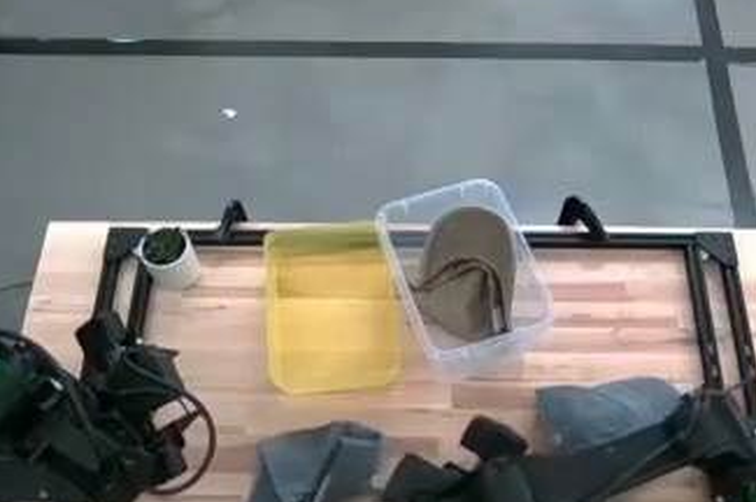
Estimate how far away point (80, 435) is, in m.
0.611
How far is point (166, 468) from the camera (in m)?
0.723
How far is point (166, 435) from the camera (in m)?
0.742
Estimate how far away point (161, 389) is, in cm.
68.6
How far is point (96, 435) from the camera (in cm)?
62.5
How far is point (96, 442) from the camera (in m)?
0.619
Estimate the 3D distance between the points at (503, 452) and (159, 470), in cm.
34.1
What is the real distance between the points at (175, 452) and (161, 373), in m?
0.091
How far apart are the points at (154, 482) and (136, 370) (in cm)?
11.9
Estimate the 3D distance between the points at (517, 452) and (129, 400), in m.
0.381
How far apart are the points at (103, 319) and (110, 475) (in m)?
0.186
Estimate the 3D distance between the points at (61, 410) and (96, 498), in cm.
7.9
